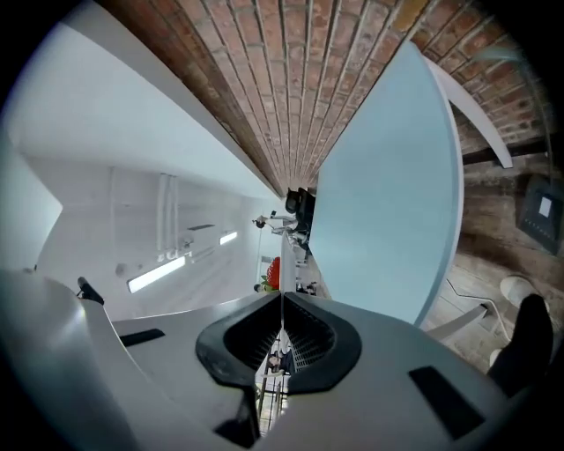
What's the camera depth reading for the spot at (397, 277)? -> Close to 0.6 feet.
Depth to the spot at (174, 299), please. -> Approximately 7.1 feet.
What is the distance between the camera and the spot at (299, 192)? -> 5.3 feet from the camera.
Let me check the distance from the spot at (397, 277) to the spot at (268, 242). -> Close to 16.4 feet.
